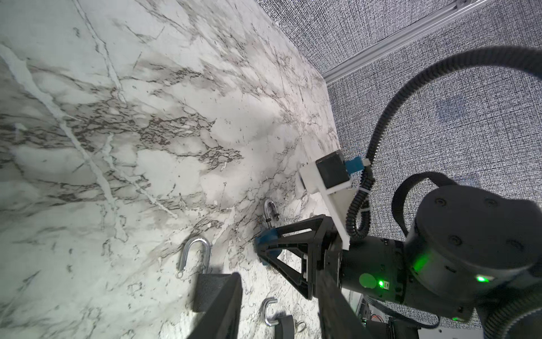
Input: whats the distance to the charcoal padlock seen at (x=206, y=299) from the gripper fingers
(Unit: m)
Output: 0.036 meters.
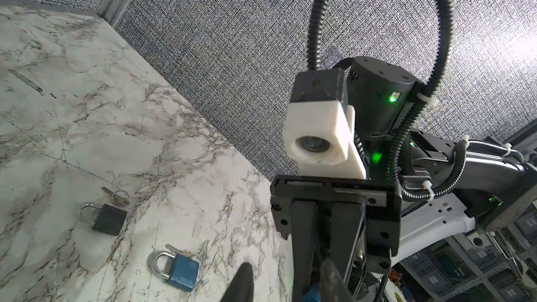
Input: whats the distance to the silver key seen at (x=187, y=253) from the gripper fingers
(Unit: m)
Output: 0.311 meters.
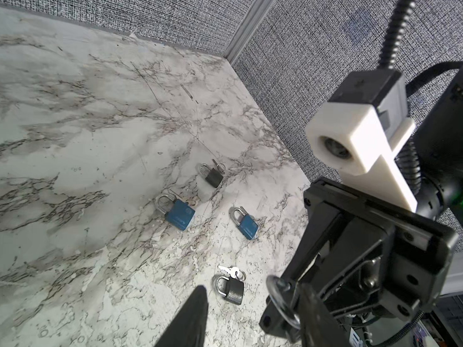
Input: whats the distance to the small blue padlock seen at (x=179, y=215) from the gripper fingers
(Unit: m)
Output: 0.257 meters.
